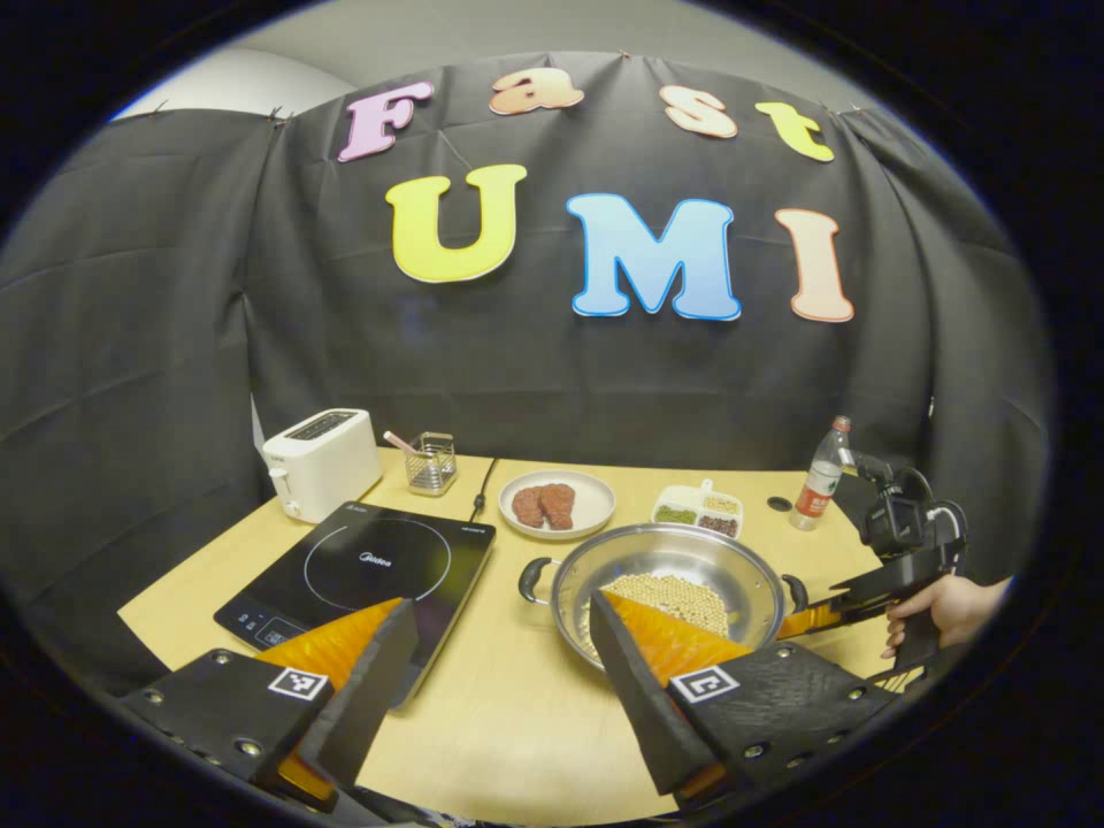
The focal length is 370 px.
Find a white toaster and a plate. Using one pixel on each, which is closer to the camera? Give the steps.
White toaster: at (324, 464), depth ≈ 61.0 cm
Plate: at (595, 501), depth ≈ 67.9 cm
Depths: 61.0 < 67.9
Closer: white toaster
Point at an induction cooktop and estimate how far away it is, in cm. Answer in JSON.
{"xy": [381, 553], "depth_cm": 48.0}
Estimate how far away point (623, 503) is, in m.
0.687
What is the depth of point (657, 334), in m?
0.742
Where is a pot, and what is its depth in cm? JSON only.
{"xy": [676, 550], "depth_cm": 47.0}
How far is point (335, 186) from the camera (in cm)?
74.3
